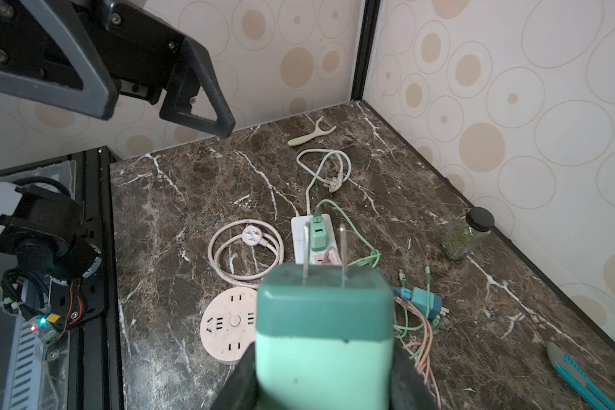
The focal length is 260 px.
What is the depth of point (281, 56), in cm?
68.9
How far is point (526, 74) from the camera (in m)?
0.462
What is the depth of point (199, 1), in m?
0.531
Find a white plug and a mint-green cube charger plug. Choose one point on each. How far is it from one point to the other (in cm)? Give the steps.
White plug: pixel (253, 234), depth ~ 48.3 cm
Mint-green cube charger plug: pixel (324, 342), depth ~ 7.4 cm
Gap in the image plane ~ 13.2 cm
Depth gap = 48.3 - 7.4 = 40.9 cm
Straight-line distance = sqrt(gap in the image plane**2 + depth gap**2) = sqrt(13.2**2 + 40.9**2) = 43.0 cm
